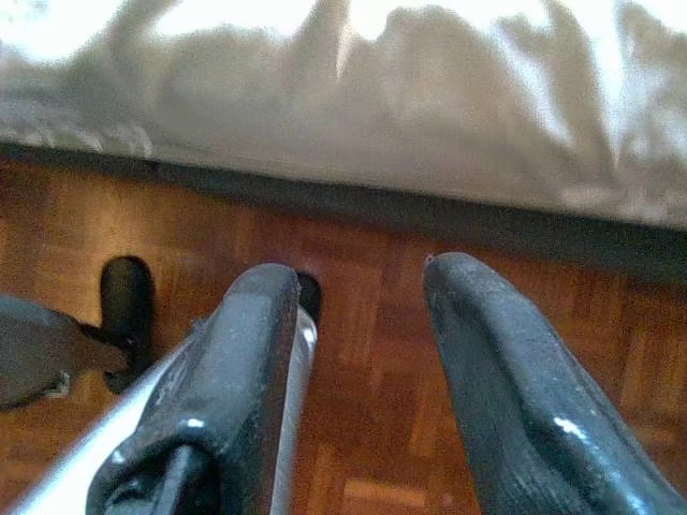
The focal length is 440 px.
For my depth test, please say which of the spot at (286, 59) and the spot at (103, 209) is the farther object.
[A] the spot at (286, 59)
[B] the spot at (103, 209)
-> B
